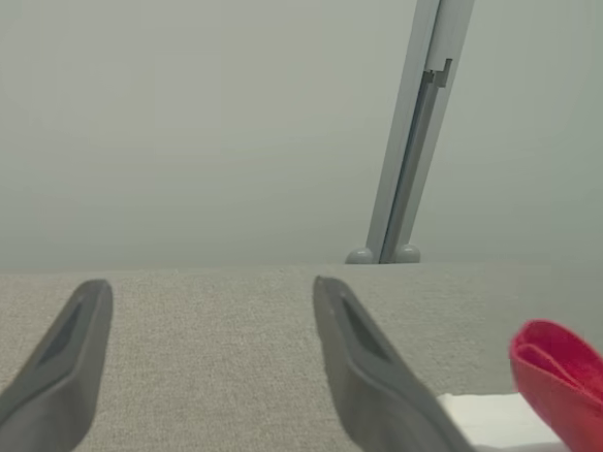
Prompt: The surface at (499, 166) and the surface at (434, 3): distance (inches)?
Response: 9.8 inches

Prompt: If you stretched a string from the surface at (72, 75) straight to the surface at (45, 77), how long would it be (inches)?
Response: 1.2 inches

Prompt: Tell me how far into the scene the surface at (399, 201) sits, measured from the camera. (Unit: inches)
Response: 29.7 inches

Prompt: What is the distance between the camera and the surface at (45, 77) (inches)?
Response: 21.1 inches

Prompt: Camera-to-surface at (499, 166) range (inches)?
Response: 30.3 inches

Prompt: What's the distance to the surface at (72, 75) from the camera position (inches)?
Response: 21.5 inches

